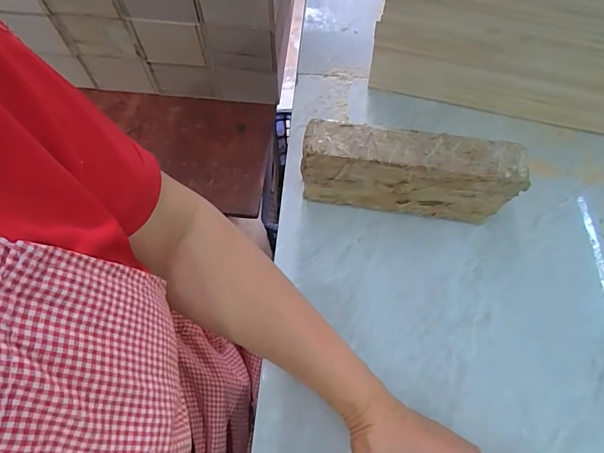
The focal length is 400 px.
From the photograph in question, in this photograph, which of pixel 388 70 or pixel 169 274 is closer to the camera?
pixel 169 274

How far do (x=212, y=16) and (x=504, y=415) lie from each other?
681 mm

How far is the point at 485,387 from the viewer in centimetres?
38.1

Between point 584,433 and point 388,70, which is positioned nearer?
point 584,433

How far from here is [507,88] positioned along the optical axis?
1.556 ft

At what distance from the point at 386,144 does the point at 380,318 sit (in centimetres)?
17.6

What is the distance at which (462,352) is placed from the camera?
0.394 metres

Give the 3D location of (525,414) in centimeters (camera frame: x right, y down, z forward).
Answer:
(20.9, 17.6, 37.2)

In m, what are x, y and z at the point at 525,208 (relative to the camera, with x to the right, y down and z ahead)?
(0.258, -0.021, 0.460)

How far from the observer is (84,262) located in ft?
0.628

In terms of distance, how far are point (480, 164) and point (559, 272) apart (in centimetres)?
16.8

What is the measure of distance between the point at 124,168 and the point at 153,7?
0.541 metres

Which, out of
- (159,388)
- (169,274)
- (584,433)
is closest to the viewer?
(159,388)

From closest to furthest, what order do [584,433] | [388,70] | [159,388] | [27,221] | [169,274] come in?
[27,221] < [159,388] < [169,274] < [584,433] < [388,70]

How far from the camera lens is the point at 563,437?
364mm

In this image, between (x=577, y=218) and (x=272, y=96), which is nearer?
(x=577, y=218)

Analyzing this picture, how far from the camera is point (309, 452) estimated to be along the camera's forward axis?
1.176 feet

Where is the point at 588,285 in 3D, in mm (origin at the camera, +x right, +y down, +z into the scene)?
(304, 62, 422)

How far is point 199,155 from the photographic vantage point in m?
0.784

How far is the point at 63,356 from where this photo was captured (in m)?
0.172

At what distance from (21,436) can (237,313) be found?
16.6 cm

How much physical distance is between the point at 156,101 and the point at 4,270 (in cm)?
76.0

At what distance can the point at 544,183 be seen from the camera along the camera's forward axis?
471 millimetres
